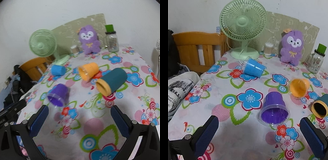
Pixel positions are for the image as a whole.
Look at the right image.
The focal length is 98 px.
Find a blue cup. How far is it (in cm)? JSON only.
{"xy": [253, 70], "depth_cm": 37.8}
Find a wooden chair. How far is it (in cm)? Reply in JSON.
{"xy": [197, 49], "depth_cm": 63.8}
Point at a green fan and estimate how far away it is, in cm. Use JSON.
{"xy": [243, 25], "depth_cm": 35.2}
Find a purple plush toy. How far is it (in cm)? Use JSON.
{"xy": [292, 47], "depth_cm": 50.6}
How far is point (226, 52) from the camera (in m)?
0.557
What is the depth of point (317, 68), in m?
0.504
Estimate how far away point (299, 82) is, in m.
0.340
